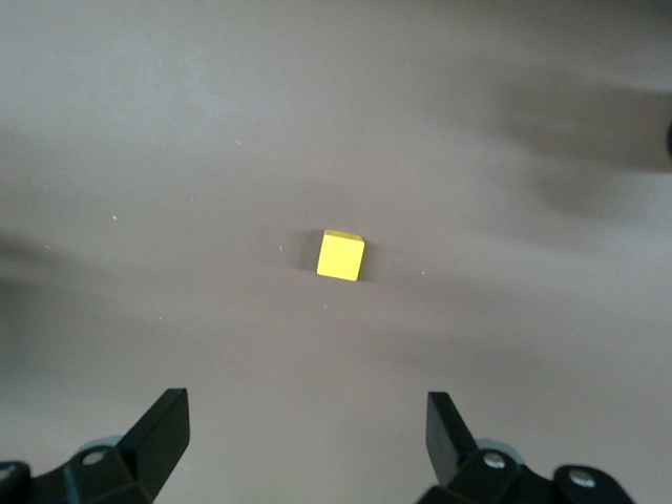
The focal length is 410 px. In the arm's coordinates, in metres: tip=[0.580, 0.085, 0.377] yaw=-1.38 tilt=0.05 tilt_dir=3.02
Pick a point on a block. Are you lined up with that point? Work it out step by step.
Block: at (340, 254)
Where the gripper would land: (330, 259)
Gap right in the image ~ 0.012 m
Gap up in the image ~ 0.006 m
Image right, in the arm's axes = (cos(yaw), sin(yaw)) = (cos(-1.38), sin(-1.38)) = (0.190, -0.982)
Image up, in the arm's axes = (-sin(yaw), cos(yaw)) = (0.982, 0.190)
Move = gap right * image right + gap up * image up = 0.012 * (0.190, -0.982) + 0.006 * (0.982, 0.190) = (0.008, -0.011) m
Goal = tip + move = (0.580, 0.085) + (0.008, -0.011) = (0.588, 0.074) m
Length of the move = sqrt(0.008**2 + (-0.011)**2) = 0.014 m
Lined up (within 0.02 m)? 0.014 < 0.02, so yes
